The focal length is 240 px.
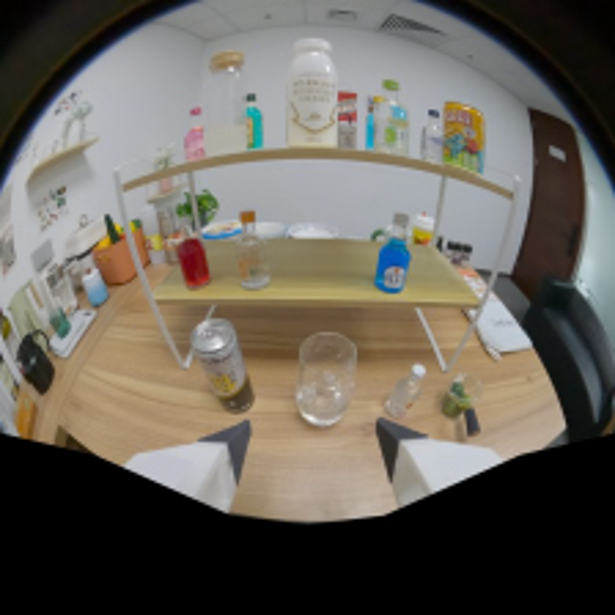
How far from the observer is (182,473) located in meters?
0.061

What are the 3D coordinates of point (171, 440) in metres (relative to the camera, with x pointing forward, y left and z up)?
(0.275, 0.203, -0.197)

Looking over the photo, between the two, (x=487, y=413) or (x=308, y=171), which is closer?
(x=487, y=413)

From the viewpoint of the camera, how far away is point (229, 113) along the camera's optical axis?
17.0 cm

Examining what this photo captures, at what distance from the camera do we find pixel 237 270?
343 mm

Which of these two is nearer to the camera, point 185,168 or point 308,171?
point 185,168

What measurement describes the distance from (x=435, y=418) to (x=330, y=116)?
1.379 ft

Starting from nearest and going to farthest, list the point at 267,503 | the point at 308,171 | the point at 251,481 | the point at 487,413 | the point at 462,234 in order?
the point at 267,503, the point at 251,481, the point at 487,413, the point at 308,171, the point at 462,234

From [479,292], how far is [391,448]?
701 mm

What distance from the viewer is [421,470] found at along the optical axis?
6.2cm

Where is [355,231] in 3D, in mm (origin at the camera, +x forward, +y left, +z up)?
(2077, -435, 704)

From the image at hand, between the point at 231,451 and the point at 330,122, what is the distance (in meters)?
0.267

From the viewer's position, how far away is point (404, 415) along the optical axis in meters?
0.317

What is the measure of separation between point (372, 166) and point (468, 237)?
126.3 centimetres

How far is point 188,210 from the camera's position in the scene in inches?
49.15

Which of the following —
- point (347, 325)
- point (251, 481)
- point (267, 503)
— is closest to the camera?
point (267, 503)

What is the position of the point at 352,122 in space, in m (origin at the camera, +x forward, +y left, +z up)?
(1.457, -0.362, 1.505)

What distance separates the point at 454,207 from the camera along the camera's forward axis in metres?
1.838

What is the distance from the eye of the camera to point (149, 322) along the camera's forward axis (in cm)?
48.5

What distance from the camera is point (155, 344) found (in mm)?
431

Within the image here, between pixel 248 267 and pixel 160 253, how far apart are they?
2.040 ft

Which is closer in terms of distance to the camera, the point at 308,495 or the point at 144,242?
the point at 308,495

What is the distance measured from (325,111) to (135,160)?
1.364m
